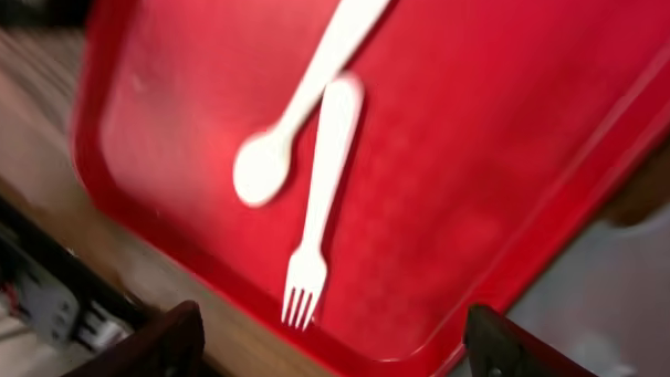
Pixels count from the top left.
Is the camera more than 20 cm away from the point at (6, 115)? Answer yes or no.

yes

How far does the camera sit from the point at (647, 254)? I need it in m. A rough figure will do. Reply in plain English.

In camera coordinates, the point at (647, 254) has a depth of 0.16 m.

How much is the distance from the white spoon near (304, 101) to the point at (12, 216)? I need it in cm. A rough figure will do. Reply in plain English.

Between the white spoon near (304, 101) and the point at (12, 216), the distance is 28 cm.

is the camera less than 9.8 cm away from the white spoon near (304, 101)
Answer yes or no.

no

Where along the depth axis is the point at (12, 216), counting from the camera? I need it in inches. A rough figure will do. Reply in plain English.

The depth of the point at (12, 216) is 12 in.

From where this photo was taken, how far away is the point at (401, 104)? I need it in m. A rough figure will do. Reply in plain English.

The point at (401, 104) has a depth from the camera of 0.20 m.

